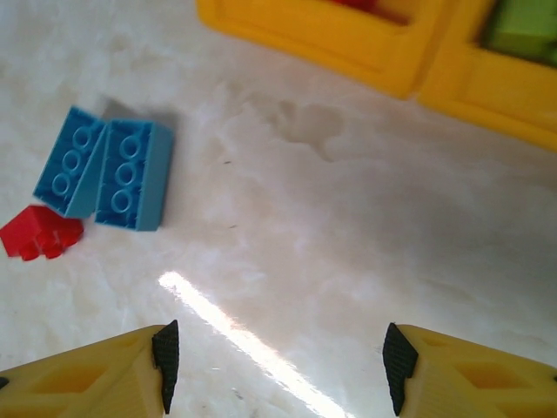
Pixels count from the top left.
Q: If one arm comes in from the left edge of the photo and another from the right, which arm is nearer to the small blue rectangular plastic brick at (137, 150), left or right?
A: Left.
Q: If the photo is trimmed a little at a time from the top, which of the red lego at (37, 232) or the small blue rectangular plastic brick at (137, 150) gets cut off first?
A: The small blue rectangular plastic brick.
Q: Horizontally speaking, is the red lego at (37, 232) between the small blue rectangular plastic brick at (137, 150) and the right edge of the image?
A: No.
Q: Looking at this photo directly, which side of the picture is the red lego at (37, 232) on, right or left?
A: Left.
